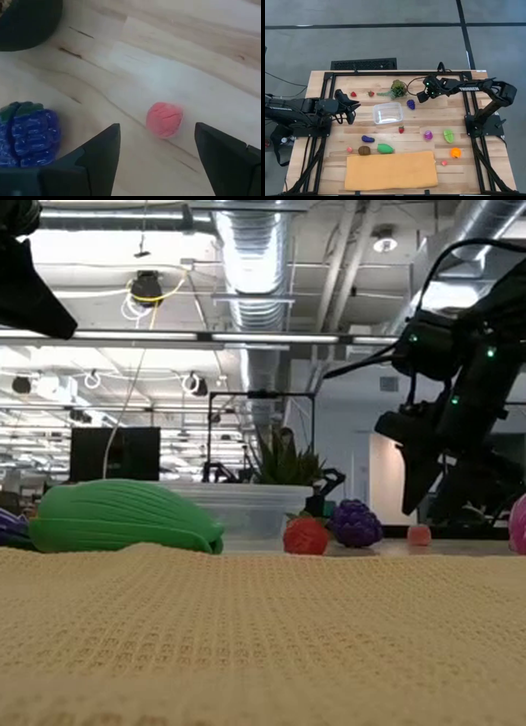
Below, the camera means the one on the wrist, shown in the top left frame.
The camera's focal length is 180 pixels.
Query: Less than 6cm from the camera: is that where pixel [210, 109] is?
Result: Nope.
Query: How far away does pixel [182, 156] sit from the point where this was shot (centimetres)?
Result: 13.3cm.
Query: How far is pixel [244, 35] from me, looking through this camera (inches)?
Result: 5.1in.
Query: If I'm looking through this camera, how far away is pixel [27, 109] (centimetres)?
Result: 13.1cm.
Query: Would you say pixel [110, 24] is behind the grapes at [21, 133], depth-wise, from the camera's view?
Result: Yep.
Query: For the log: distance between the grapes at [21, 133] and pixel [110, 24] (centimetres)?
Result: 11.1cm.
